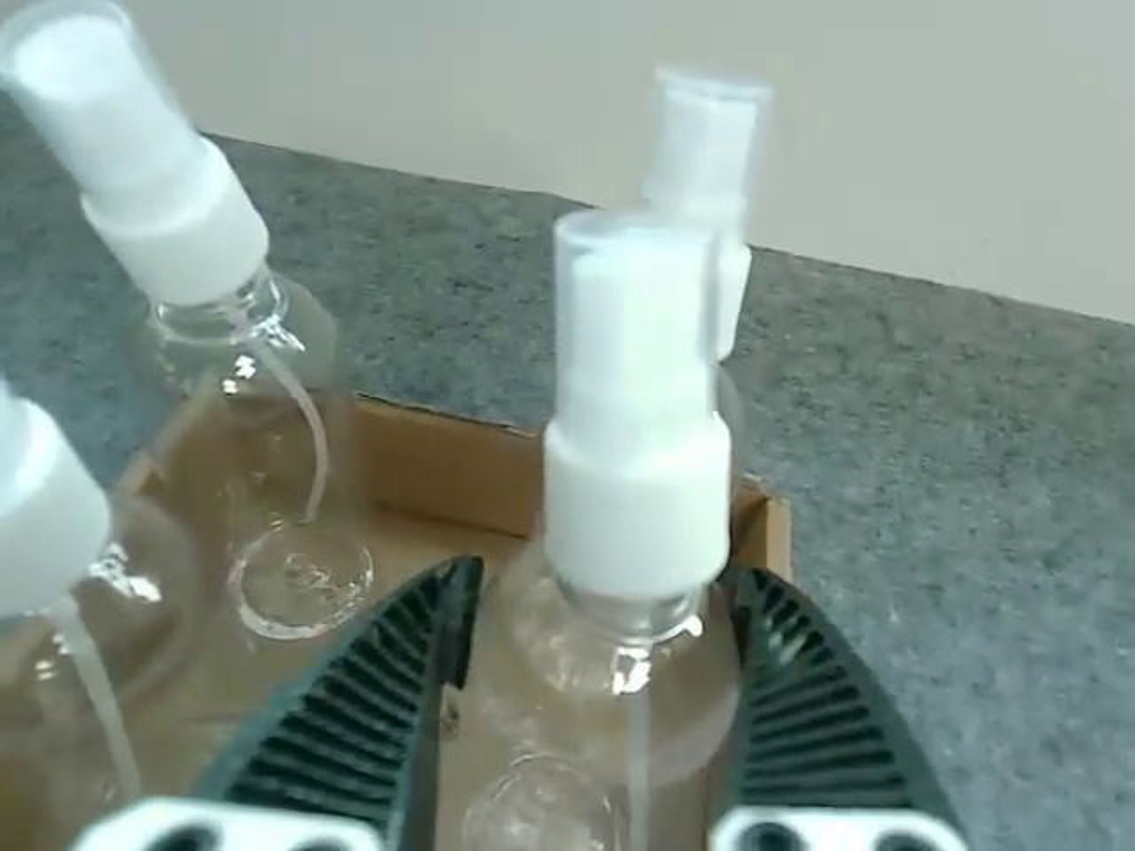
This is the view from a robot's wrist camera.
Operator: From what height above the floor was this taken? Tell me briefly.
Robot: It's 19.5cm up.
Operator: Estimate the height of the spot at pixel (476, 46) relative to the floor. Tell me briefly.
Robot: Its height is 6.0cm.
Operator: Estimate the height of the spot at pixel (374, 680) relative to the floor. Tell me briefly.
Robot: Its height is 10.9cm.
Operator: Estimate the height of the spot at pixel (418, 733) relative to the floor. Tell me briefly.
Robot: It's 10.9cm up.
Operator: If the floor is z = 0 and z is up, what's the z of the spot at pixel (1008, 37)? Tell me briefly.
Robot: It's 9.8cm up.
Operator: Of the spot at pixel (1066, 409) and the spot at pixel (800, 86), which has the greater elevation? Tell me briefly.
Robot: It's the spot at pixel (800, 86).
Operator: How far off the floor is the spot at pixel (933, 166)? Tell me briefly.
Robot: It's 5.0cm up.
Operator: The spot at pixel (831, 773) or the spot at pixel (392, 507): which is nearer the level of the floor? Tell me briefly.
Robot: The spot at pixel (392, 507) is lower.
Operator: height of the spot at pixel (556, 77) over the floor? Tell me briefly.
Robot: It's 5.4cm up.
